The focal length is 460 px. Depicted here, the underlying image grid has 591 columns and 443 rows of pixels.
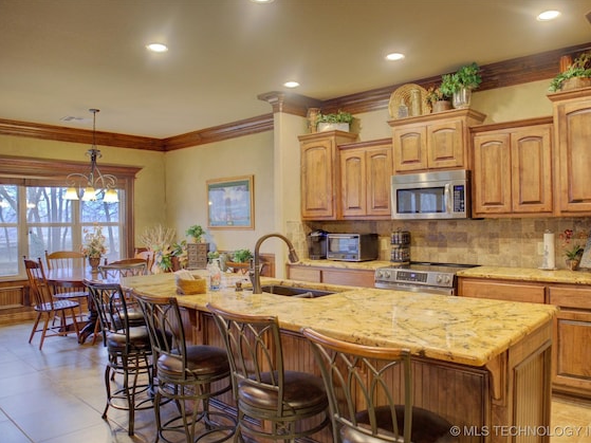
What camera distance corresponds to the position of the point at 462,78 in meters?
4.09

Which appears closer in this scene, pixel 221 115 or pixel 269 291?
pixel 269 291

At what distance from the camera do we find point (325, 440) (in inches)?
91.9

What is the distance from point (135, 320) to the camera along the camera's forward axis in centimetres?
344

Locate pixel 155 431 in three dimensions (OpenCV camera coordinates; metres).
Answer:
(-0.90, 1.36, 2.99)

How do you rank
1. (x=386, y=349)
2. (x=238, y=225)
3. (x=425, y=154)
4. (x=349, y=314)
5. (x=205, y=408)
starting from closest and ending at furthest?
1. (x=386, y=349)
2. (x=349, y=314)
3. (x=205, y=408)
4. (x=425, y=154)
5. (x=238, y=225)

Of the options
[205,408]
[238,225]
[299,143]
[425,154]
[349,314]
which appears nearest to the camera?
[349,314]

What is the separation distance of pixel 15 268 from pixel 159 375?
199 inches

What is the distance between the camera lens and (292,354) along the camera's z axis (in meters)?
2.49

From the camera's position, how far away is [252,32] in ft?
11.0

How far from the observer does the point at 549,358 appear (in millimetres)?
2164

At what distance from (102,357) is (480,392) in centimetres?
401

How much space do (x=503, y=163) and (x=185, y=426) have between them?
3.18m

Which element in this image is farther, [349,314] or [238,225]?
[238,225]

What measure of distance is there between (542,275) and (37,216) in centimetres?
651

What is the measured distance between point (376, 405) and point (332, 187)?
320 cm

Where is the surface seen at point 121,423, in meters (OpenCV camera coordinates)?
(-1.18, 1.37, 3.13)

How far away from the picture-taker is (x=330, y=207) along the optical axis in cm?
508

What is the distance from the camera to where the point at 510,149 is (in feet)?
12.6

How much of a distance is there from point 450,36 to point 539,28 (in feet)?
2.05

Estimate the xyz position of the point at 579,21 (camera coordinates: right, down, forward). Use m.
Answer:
(2.03, -1.42, 3.24)

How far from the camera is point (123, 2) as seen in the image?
2.89 metres
